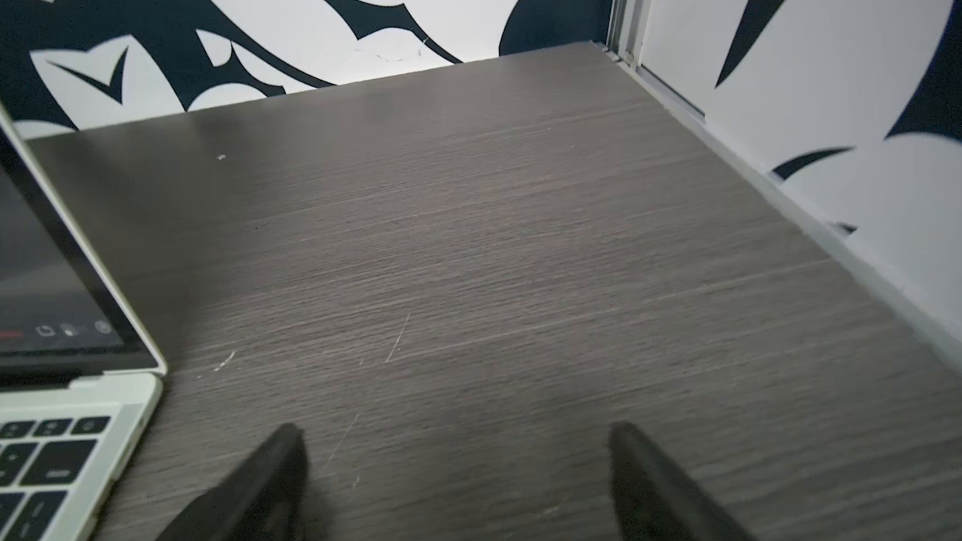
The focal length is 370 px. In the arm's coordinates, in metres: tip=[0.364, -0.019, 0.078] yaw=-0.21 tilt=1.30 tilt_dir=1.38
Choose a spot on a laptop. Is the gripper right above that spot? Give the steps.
Laptop: at (56, 358)
Spot straight below the gripper: (480, 516)
Offset right in the image ≈ -0.202 m
Offset up in the image ≈ 0.056 m
Image right, in the arm's axes = (cos(yaw), sin(yaw)) = (cos(-0.21), sin(-0.21)) = (0.978, -0.208)
Image up, in the arm's axes = (-sin(yaw), cos(yaw)) = (0.208, 0.978)
Move = offset right · image right + offset up · image up = -0.202 · (0.978, -0.208) + 0.056 · (0.208, 0.978) = (-0.186, 0.097) m
Target = tip + move = (0.364, -0.019) + (-0.186, 0.097) = (0.178, 0.078) m
Distance to move = √((-0.186)² + 0.097²) = 0.210 m
Lined up (within 0.02 m)? 0.210 ≥ 0.02, so no
